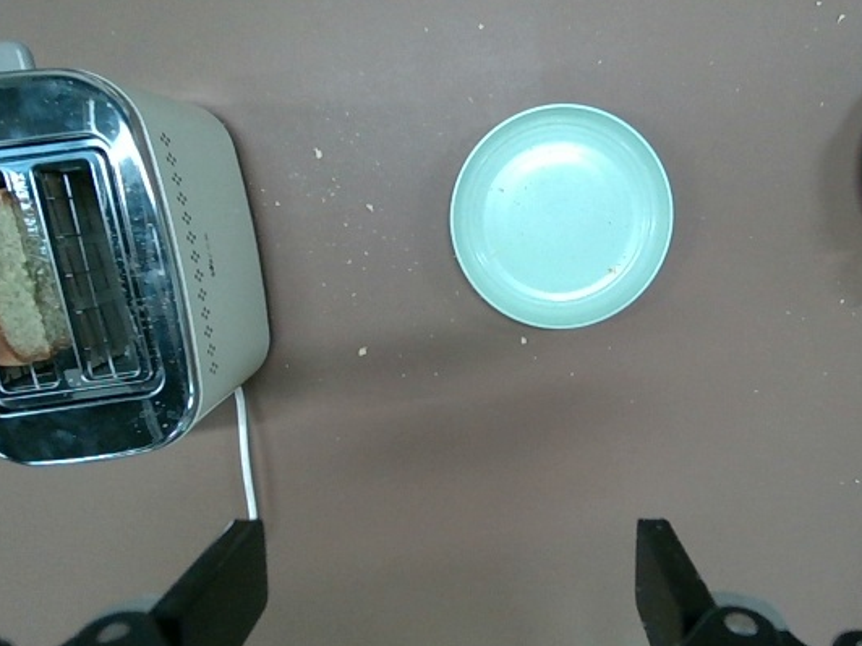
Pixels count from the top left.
Between the blue plate at 561,199 and the toaster at 122,175, the distance is 34.5 centimetres.
To fit around the blue plate at 561,199, the fingers should spread 19.9 centimetres.
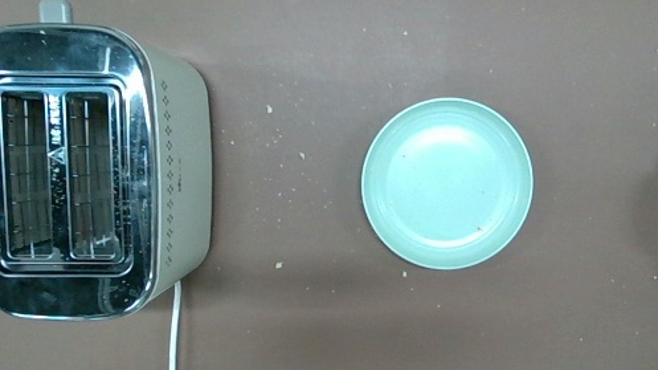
Between the blue plate at 448,167 and the toaster at 86,121, the distance is 37.4 centimetres.
